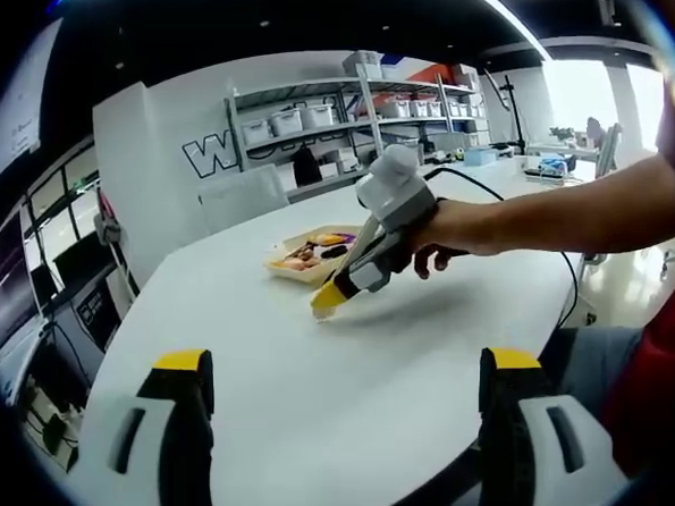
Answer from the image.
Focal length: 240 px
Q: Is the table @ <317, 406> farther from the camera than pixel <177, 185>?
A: No.
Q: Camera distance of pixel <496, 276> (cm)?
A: About 27.9 centimeters.
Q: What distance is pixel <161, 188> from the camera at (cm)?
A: About 203.1 centimeters.
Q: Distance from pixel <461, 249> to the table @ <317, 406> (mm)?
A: About 208 millimeters.
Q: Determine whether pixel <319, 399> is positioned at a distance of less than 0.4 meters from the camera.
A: Yes.
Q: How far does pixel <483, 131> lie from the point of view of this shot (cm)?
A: About 361.3 centimeters.
